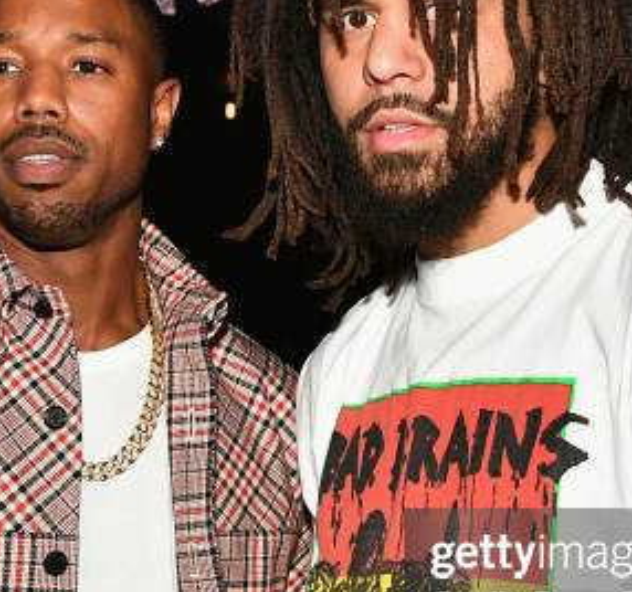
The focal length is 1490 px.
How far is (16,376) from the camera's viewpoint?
2.32m

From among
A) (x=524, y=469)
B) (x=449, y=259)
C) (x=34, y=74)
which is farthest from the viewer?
(x=34, y=74)

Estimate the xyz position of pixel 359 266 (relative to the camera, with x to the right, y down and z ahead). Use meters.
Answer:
(0.07, -0.05, 2.38)

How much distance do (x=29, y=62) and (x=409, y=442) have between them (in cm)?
99

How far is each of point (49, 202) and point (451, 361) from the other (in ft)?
2.70

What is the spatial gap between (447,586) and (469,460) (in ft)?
0.50

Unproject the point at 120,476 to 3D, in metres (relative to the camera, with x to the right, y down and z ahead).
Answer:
(-0.31, 0.29, 2.38)

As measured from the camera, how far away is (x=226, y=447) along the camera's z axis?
8.15ft

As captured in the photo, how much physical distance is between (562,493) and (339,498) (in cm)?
44

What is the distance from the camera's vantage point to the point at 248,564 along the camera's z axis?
2434 millimetres

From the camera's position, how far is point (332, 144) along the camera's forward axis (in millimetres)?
2323

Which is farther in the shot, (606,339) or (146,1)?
(146,1)

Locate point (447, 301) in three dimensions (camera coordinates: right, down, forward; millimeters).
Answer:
(174, 8, 1982)

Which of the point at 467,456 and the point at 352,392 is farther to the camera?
the point at 352,392

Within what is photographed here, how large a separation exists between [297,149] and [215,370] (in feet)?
1.44

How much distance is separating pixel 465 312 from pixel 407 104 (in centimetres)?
28

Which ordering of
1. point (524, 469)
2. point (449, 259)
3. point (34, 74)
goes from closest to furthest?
point (524, 469), point (449, 259), point (34, 74)

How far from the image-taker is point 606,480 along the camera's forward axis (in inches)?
64.4

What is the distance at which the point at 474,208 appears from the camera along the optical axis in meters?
1.96

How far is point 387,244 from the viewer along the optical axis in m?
2.02

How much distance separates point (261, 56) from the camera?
2.35m

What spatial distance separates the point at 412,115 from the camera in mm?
1938

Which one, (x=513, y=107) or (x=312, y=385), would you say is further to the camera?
(x=312, y=385)
